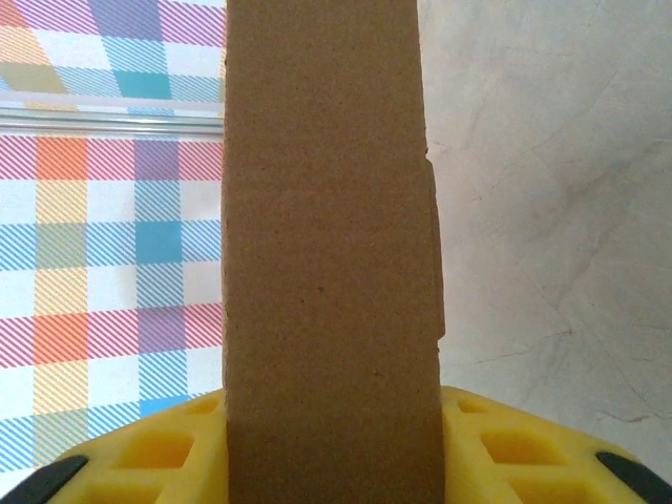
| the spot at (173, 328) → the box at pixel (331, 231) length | 81.1 centimeters |
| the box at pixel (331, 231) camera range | 8.1 centimeters |
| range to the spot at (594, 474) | 5.7 centimeters |
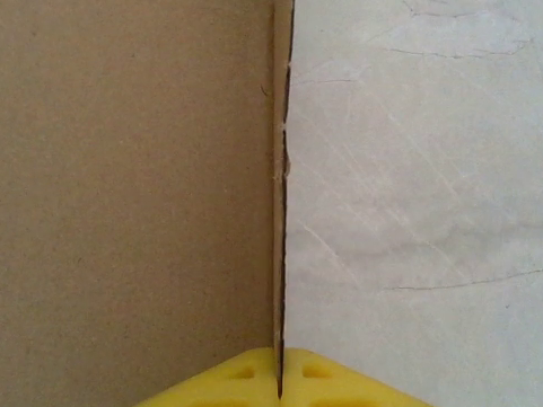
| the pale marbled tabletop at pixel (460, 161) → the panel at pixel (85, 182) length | 11.4 centimeters |
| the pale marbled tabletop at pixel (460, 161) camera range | 14.4 centimeters |
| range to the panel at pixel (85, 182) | 11.6 centimeters |
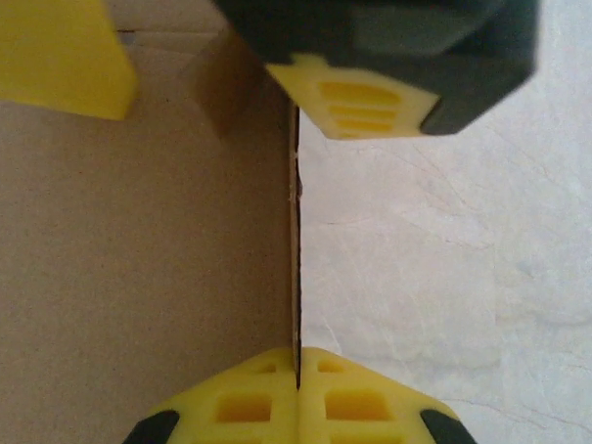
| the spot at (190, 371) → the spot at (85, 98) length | 9.0 centimeters |
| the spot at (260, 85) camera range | 14.5 centimeters |
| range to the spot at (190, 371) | 12.9 centimeters |
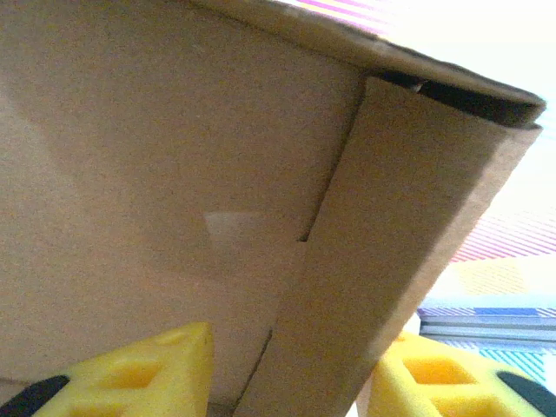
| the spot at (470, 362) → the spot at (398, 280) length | 2.1 centimeters |
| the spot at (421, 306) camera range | 63.5 centimeters |
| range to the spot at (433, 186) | 6.2 centimeters |
